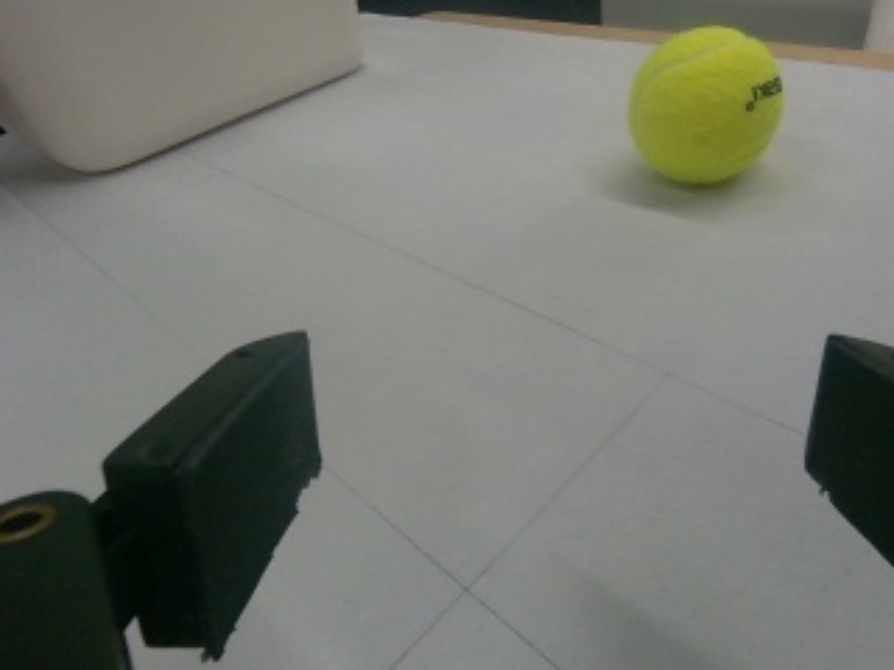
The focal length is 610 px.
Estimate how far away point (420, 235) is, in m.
0.28
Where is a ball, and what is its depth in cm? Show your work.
Location: (708, 93)
Edges: (629, 104), (783, 104)
Span in pixels = 783 - 629 = 154 px
Real span ≈ 6.2 cm
Distance from the camera = focal length · real span / span in pixels = 610 · 6.2 / 154 = 24.6 cm
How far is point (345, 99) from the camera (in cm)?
44.0
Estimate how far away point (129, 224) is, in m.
0.32
